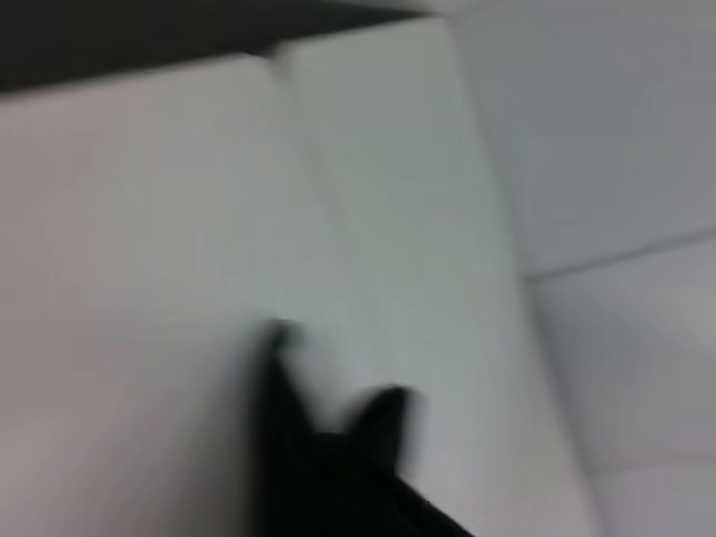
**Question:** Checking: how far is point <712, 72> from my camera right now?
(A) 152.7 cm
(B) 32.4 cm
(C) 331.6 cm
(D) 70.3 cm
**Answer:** D

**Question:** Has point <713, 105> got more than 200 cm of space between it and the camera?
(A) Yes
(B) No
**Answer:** B

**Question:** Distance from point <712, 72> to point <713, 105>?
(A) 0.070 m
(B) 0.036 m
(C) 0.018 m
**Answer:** B

